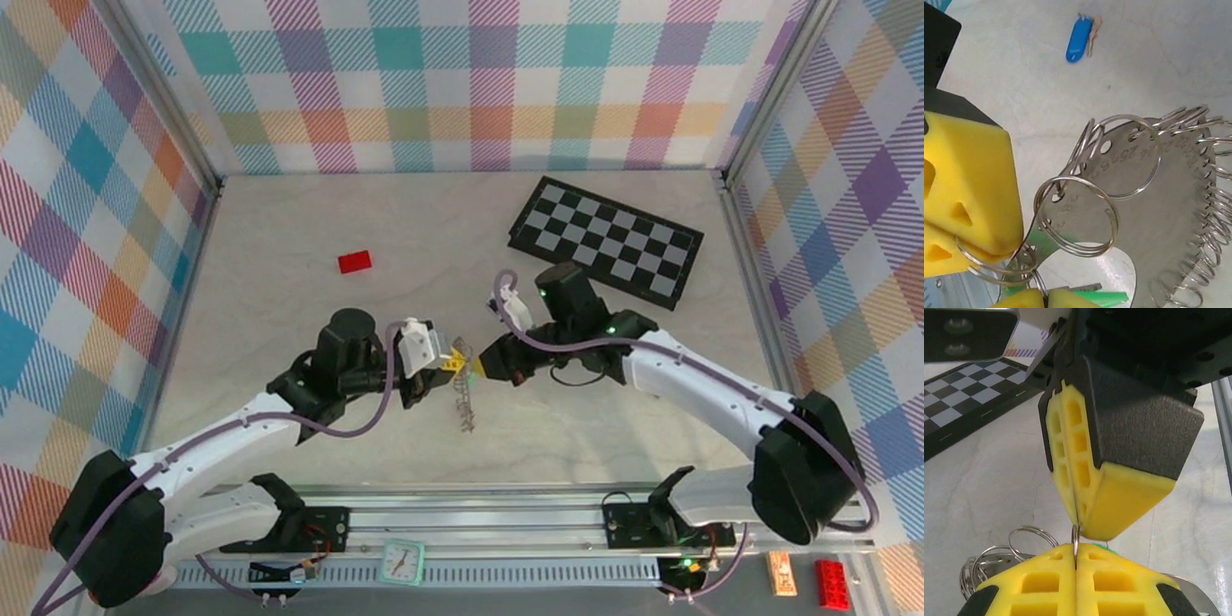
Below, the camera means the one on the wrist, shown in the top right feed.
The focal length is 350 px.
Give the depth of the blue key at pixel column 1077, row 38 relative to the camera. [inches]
13.5in
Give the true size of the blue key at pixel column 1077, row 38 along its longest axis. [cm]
4.6cm
